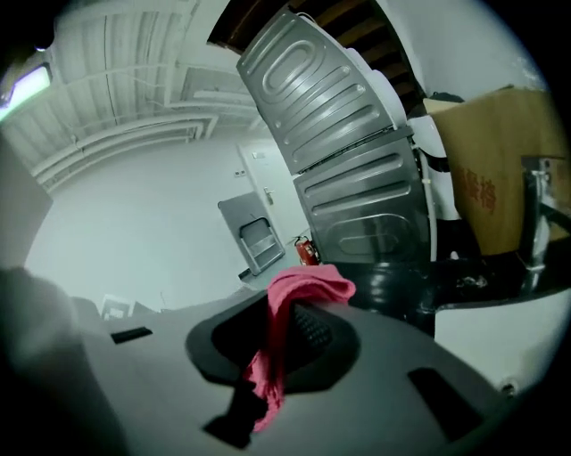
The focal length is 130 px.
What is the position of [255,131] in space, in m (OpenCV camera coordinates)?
(-0.452, -1.915, 2.344)

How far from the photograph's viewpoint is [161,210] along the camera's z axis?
136.6 centimetres

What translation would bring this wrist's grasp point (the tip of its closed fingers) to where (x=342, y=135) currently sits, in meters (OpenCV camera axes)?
(0.233, -0.377, 0.292)

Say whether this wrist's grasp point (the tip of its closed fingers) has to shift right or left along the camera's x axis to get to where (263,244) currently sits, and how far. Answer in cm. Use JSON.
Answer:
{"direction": "left", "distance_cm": 20.3}

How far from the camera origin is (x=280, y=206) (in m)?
2.456

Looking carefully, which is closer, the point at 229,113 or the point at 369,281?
the point at 369,281

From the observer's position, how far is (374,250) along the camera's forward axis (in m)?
0.486

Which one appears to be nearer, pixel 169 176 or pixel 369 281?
pixel 369 281

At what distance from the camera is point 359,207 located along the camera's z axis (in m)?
0.468

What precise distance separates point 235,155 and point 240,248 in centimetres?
154.2

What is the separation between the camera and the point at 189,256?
1.519 metres

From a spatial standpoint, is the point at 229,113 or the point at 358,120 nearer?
the point at 358,120

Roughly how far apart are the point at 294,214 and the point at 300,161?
82.09 inches

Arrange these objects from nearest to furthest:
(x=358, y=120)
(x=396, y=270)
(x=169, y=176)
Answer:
(x=396, y=270), (x=358, y=120), (x=169, y=176)

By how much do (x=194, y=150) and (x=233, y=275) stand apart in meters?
1.948

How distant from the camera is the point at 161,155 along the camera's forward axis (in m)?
1.375

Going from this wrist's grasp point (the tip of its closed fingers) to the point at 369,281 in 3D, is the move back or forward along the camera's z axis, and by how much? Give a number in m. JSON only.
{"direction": "forward", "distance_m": 0.136}

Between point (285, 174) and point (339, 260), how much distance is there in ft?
7.840

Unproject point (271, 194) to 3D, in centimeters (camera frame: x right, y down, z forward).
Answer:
(-12.0, -58.5, 238.1)

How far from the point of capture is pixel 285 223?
247.6 cm

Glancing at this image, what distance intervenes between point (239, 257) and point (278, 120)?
69.11 inches

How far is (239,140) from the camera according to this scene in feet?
6.979

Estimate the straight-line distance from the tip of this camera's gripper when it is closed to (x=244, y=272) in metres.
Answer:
1.911

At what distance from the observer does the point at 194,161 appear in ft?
5.439

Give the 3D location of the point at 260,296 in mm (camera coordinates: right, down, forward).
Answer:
(-13, 52, 94)

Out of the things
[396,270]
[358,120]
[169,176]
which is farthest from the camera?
[169,176]

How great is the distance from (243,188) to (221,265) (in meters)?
1.225
